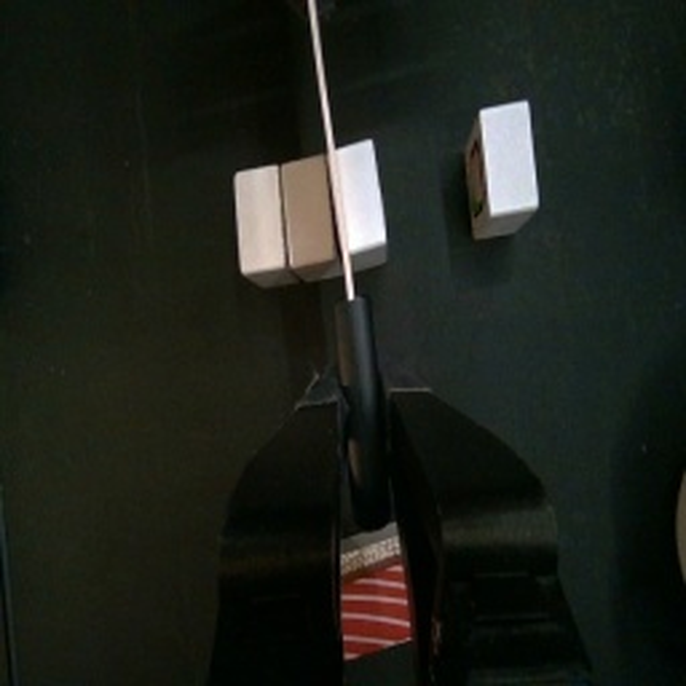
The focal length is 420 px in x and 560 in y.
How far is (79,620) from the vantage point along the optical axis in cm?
23.7

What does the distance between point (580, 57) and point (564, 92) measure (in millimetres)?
18

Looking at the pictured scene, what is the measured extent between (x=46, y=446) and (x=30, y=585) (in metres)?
0.060

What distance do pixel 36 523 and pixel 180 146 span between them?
7.33 inches

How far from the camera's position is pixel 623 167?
0.742 ft

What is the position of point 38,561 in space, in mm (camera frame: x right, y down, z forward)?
(-177, 96, 241)

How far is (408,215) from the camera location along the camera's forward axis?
0.769ft

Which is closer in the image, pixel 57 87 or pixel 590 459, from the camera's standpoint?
pixel 590 459

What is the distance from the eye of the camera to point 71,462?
243mm

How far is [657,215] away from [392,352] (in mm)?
152

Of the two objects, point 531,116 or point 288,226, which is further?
point 531,116

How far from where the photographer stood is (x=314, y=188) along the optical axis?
7.77 inches

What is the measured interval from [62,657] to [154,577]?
2.49 inches

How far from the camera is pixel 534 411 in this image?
0.222 meters

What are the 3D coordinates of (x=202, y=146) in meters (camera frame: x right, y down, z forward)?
(-0.085, -0.086, 0.248)

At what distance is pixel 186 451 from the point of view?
237mm

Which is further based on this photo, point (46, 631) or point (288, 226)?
point (46, 631)

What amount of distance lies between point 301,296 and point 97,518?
15.1 cm

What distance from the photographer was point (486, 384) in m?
0.225

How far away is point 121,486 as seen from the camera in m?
0.239

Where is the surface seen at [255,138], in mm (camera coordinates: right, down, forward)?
(-52, -89, 245)
